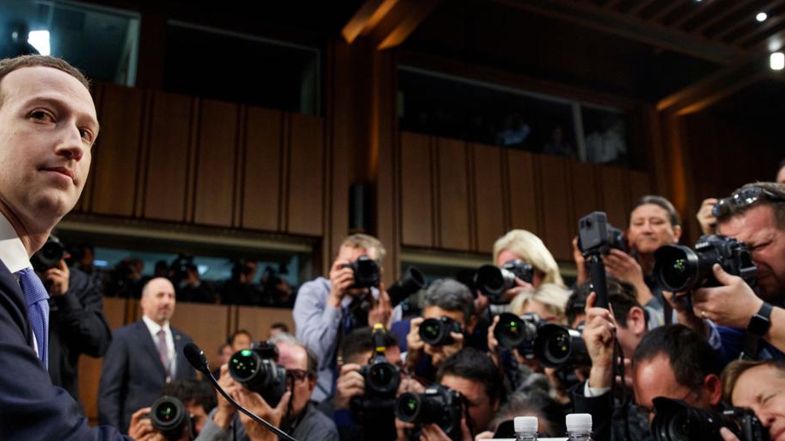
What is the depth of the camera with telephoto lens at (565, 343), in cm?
198.4
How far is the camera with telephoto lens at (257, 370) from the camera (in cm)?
192.4
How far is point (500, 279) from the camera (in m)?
2.684
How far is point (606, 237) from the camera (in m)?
2.002
